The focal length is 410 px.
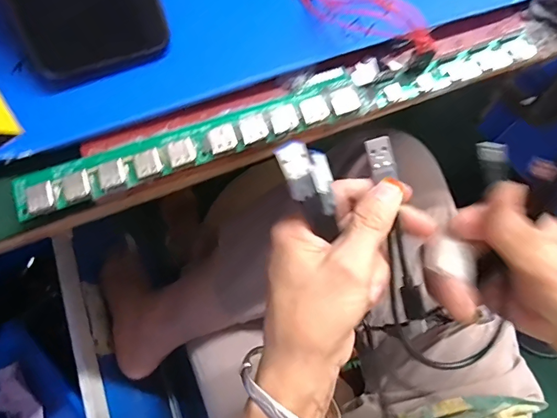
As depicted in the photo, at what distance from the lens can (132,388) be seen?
0.510m

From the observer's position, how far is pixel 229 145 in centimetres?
22.7

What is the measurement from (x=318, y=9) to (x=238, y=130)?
9.1cm

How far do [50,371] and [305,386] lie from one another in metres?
0.475

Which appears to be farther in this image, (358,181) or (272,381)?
(358,181)

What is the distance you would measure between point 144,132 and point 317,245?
0.119 meters

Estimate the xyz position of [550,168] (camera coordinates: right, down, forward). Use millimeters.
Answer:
(127, -19, 194)

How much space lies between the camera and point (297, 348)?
19.4 cm

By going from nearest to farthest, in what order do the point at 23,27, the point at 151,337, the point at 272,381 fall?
the point at 272,381
the point at 23,27
the point at 151,337

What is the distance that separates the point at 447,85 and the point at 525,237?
0.323ft

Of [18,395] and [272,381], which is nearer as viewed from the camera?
[272,381]

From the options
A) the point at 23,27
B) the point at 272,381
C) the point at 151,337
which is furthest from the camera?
the point at 151,337

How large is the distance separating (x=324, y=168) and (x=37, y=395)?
1.689 feet

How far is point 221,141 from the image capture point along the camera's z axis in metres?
0.227

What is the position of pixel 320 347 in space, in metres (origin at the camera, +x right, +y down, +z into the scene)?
(0.020, 0.065, 0.194)

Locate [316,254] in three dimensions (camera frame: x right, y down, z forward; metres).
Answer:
(0.019, 0.023, 0.208)

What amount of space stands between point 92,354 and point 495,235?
43.3 centimetres

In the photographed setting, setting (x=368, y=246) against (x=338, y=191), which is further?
(x=338, y=191)

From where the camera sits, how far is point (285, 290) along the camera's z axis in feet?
0.660

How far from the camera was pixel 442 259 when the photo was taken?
0.219 metres

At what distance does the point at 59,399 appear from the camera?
0.522 m

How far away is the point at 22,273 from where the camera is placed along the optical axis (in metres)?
0.651

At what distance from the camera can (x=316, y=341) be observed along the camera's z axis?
0.633 ft
